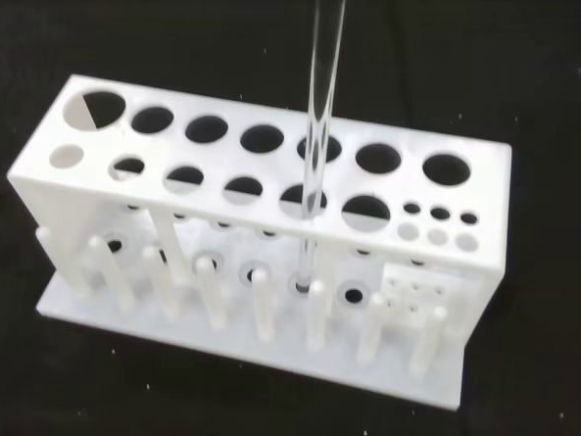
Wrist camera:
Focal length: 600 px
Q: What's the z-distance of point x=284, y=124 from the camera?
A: 293 mm
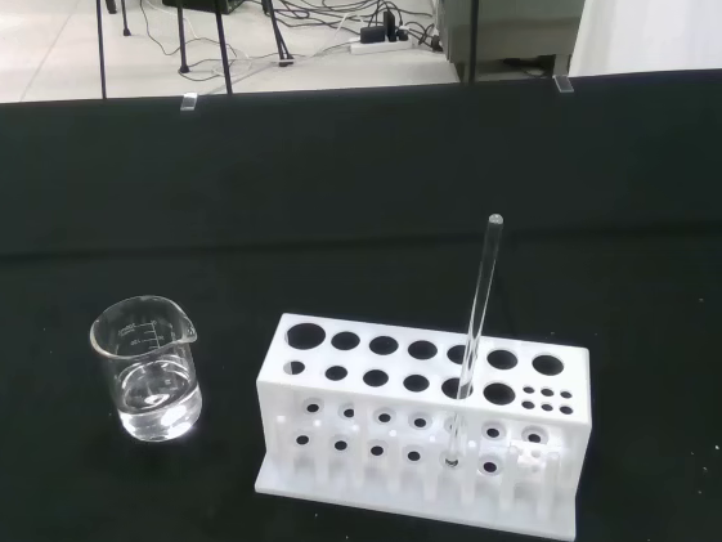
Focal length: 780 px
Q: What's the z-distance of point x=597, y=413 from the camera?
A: 629 mm
